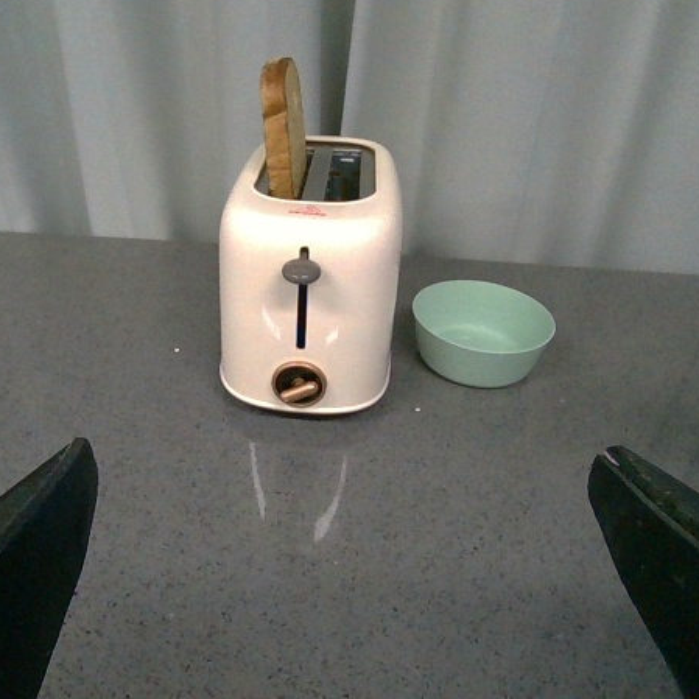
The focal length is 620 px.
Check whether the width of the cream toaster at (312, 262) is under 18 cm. yep
